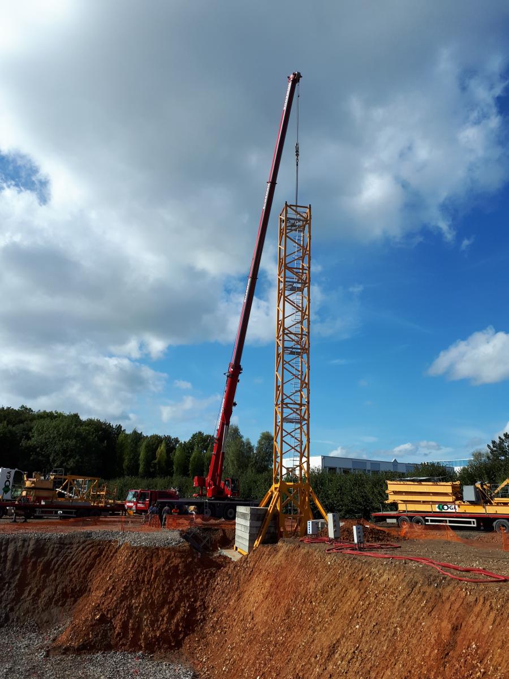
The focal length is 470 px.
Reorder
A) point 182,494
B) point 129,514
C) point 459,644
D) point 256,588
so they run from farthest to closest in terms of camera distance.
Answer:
point 182,494 → point 129,514 → point 256,588 → point 459,644

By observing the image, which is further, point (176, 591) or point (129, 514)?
point (129, 514)

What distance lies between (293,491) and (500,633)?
1453cm

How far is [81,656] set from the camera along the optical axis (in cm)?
1466

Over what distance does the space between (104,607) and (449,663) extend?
12.8 meters

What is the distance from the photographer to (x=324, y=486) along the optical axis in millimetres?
44469

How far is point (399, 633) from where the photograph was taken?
27.9ft

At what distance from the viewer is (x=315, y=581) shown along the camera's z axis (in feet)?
40.3

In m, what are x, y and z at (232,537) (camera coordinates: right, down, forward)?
(-1.13, 9.97, 23.83)

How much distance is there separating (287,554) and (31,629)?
9494 mm

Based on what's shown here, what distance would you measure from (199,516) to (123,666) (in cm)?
1595

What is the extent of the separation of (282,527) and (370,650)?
10.7 m

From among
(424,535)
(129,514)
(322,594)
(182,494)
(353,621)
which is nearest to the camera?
(353,621)

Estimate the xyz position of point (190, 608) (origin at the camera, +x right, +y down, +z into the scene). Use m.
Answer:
(-2.21, 9.34, 16.42)

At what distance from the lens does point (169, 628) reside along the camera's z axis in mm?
15719

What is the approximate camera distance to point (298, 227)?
2395cm

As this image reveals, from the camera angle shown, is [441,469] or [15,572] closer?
[15,572]

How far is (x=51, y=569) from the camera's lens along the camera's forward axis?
18438 mm

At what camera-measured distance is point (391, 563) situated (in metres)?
10.9

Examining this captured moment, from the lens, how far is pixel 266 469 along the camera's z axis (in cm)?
7075

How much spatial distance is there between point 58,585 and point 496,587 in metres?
15.9

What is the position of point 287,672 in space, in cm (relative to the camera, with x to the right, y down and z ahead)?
(70, 717, 1018)

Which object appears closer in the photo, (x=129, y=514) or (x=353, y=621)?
(x=353, y=621)
